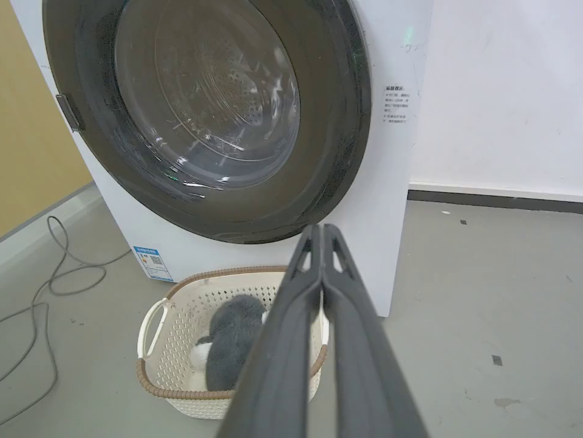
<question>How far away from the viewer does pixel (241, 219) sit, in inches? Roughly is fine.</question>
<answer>20 in</answer>
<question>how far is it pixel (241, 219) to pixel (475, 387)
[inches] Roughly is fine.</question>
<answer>20 in</answer>
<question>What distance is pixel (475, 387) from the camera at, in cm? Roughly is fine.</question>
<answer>50 cm</answer>
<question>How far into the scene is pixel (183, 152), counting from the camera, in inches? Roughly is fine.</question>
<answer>22 in</answer>
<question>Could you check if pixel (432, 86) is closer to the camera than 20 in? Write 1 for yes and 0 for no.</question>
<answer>0</answer>
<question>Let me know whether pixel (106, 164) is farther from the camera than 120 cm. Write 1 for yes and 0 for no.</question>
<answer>0</answer>
